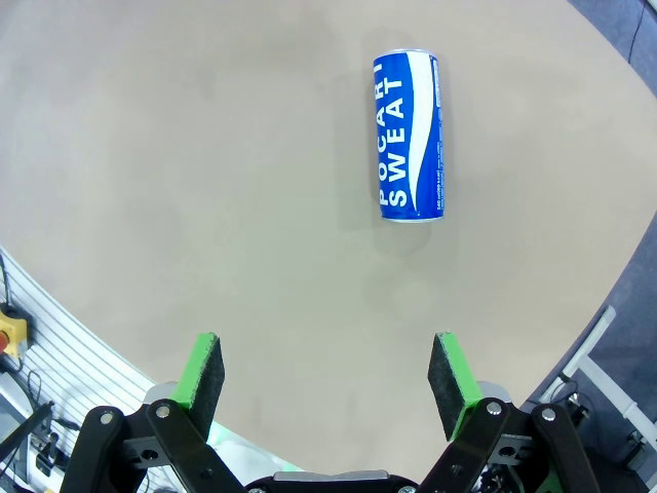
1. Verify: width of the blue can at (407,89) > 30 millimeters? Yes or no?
Yes.
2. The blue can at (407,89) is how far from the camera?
24.9 centimeters.
